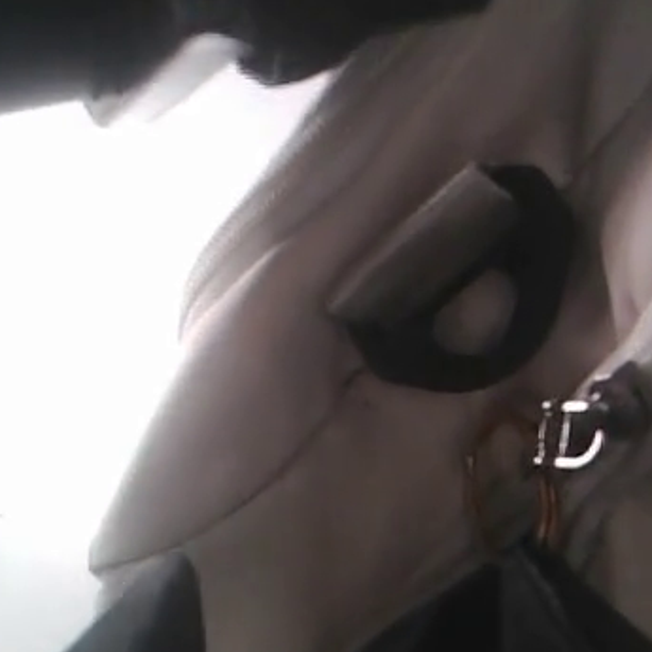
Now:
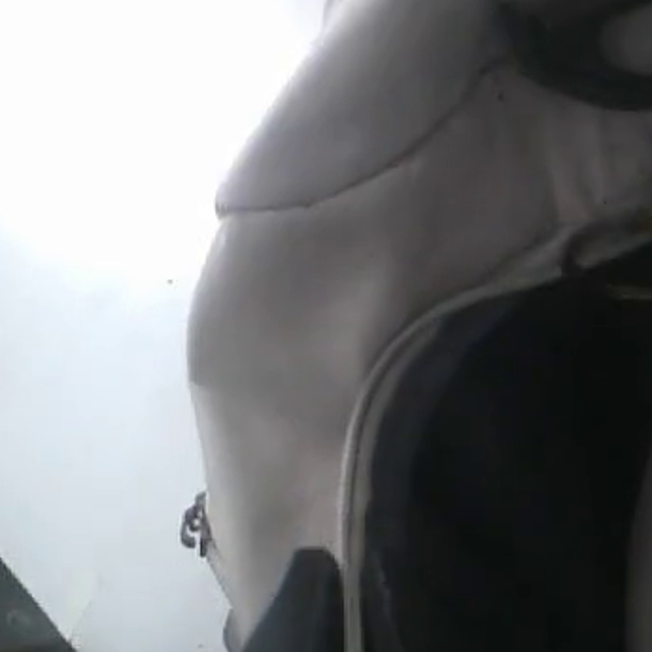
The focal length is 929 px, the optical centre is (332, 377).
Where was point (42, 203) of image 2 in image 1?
[8, 535]
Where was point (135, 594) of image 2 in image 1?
out of view
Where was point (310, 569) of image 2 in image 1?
on the gripper
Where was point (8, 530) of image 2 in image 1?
out of view
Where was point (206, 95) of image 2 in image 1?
[151, 405]
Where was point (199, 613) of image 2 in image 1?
out of view
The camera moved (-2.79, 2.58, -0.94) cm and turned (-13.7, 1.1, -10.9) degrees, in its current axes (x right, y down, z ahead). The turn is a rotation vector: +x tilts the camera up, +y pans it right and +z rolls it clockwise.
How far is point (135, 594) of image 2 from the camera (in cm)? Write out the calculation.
Same point in image 1: out of view, so can't triangulate
Estimated depth ~ 42.2 cm
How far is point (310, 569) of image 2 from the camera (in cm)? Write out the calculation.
Same point in image 1: it moves with the camera, so can't triangulate
Estimated depth ~ 11.1 cm
